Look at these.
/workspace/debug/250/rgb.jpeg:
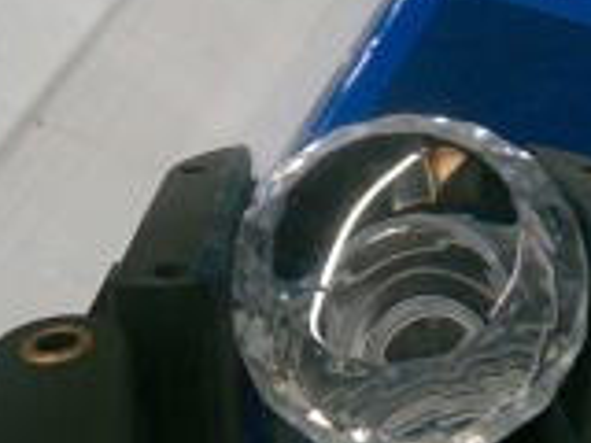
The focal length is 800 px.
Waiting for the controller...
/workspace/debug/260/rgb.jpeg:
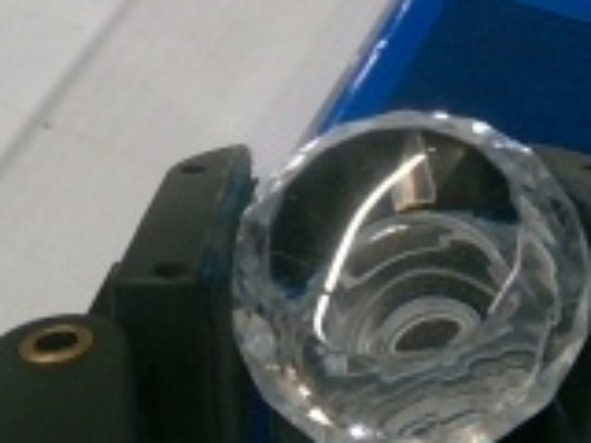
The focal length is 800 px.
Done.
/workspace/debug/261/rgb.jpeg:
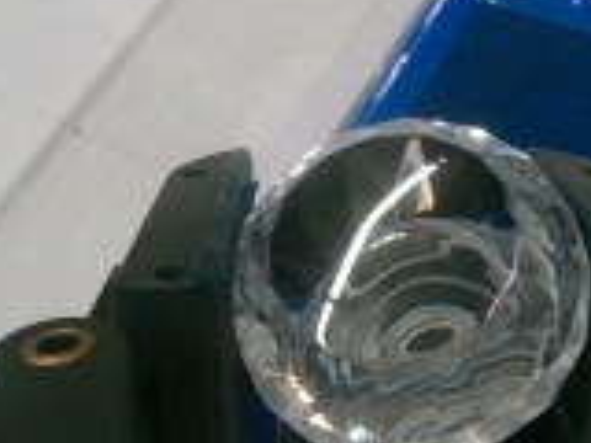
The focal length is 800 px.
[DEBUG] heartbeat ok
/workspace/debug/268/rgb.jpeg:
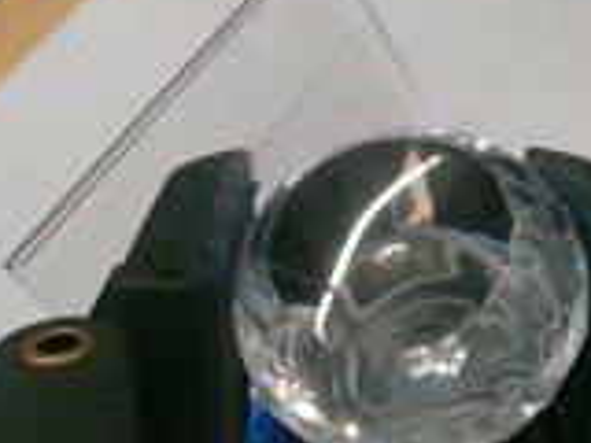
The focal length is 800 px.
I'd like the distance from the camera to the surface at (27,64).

40.4 cm

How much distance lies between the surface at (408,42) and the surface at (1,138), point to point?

18.7 cm

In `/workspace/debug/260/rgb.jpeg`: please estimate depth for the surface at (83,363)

7.4 cm

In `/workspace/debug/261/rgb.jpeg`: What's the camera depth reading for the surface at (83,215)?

18.9 cm

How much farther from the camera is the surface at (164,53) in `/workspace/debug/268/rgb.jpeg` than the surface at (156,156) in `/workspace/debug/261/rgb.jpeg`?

19.2 cm

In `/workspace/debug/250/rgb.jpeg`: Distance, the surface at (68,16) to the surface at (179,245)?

14.5 cm

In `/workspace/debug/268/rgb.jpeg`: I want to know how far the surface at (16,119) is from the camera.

37.9 cm

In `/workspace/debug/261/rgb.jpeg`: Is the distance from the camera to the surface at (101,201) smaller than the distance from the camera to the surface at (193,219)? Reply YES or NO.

NO

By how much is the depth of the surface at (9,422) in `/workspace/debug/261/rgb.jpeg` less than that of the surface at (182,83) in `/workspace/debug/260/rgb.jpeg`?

12.8 cm

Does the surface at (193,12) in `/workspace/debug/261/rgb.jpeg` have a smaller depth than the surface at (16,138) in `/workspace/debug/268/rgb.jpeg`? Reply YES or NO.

YES

